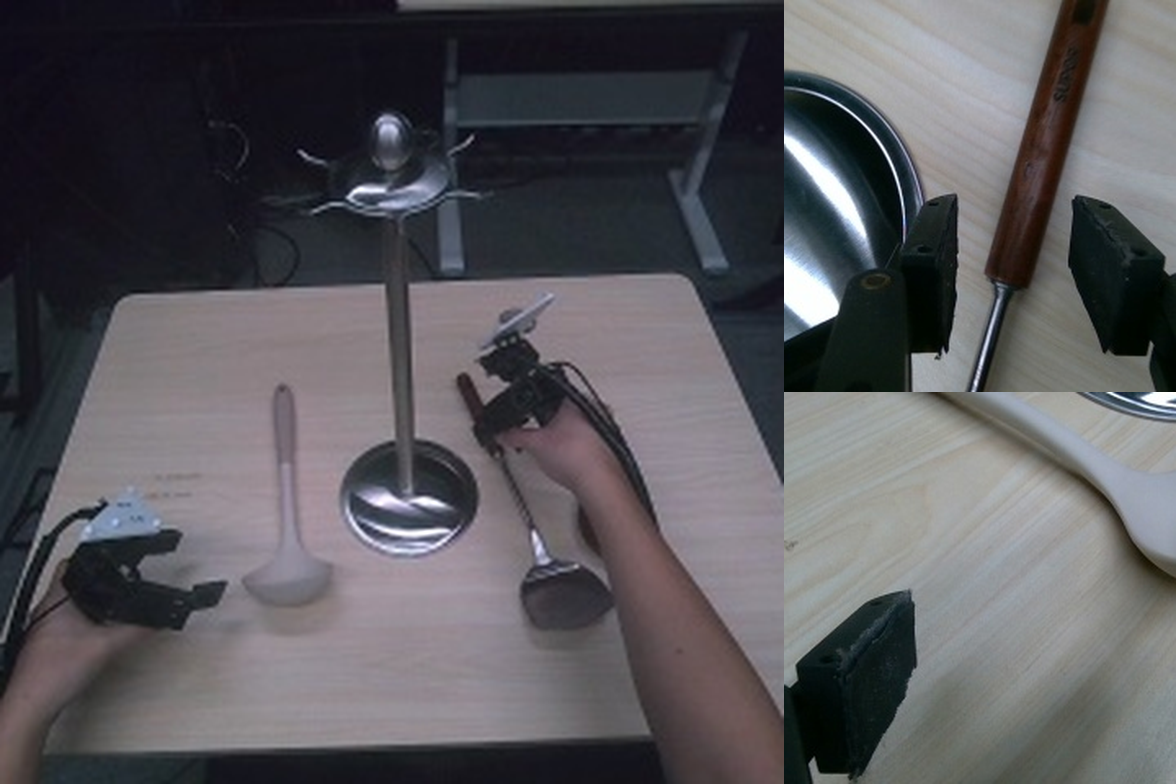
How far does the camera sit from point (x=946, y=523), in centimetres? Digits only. 15.6
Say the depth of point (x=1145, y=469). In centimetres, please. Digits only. 16.9
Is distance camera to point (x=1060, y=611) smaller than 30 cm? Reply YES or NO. YES
